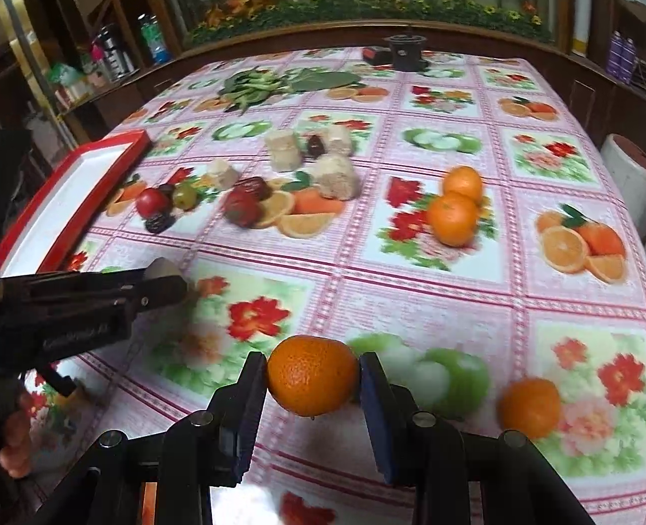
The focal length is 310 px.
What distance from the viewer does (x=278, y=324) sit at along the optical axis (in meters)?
0.18

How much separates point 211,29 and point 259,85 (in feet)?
3.77

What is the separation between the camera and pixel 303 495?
118 mm

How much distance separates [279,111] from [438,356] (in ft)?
1.17

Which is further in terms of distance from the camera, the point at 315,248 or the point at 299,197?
the point at 299,197

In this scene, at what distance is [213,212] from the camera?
26.2cm

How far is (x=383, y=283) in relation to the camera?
0.631ft

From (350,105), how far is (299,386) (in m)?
0.36

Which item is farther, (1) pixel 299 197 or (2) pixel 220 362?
(1) pixel 299 197

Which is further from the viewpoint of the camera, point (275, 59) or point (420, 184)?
point (275, 59)

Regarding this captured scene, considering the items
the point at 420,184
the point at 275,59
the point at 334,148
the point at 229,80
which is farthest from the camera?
the point at 275,59

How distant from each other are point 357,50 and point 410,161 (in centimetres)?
43.4

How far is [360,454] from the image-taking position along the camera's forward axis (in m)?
0.13

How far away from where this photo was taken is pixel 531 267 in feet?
0.58

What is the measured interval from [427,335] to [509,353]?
51 mm

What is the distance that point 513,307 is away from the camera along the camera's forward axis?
16.4 cm

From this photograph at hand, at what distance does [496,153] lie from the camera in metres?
0.26

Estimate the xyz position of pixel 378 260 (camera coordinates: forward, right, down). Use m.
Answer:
(0.204, 0.037, -0.001)

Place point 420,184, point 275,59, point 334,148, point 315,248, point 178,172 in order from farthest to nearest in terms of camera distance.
point 275,59
point 178,172
point 334,148
point 420,184
point 315,248

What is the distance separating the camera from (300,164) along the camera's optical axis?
281 millimetres

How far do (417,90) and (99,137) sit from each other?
228.2 cm

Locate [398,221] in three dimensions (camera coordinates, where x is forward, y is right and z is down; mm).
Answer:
(224, 56, -30)

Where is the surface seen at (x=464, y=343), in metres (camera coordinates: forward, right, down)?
(0.158, 0.081, 0.045)
